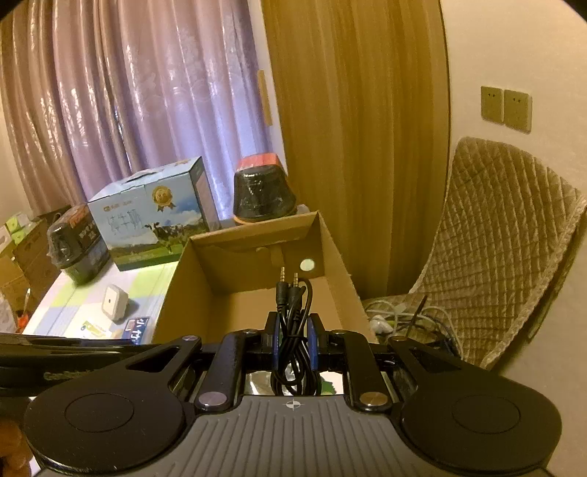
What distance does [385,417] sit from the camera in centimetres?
5.0

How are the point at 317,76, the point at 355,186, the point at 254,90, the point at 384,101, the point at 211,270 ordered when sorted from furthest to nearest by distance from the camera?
1. the point at 254,90
2. the point at 355,186
3. the point at 384,101
4. the point at 317,76
5. the point at 211,270

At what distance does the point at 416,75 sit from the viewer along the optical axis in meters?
0.566

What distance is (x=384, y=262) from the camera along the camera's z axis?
0.892m

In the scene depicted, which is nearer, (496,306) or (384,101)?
(496,306)

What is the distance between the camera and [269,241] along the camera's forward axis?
0.426 meters

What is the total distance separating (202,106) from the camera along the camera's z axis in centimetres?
122.0

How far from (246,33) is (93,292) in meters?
1.310

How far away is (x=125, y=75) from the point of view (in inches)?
41.38

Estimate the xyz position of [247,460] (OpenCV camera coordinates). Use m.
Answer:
(-0.008, 0.037, 0.039)

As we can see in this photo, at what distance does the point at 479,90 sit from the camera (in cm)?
47.6

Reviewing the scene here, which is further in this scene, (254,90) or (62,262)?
(254,90)

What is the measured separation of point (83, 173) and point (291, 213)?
1.527m

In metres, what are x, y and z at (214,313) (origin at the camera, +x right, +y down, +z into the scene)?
(-0.131, 0.099, 0.440)

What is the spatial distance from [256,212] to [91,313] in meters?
0.431

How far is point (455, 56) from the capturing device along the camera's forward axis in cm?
50.0

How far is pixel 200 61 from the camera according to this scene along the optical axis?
1094mm

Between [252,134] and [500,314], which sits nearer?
[500,314]

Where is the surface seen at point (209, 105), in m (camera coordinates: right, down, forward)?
(-0.426, -0.763, 1.225)

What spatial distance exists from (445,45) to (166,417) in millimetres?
895

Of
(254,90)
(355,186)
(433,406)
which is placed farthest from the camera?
(254,90)

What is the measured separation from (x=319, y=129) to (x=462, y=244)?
475mm

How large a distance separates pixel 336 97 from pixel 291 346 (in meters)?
0.641
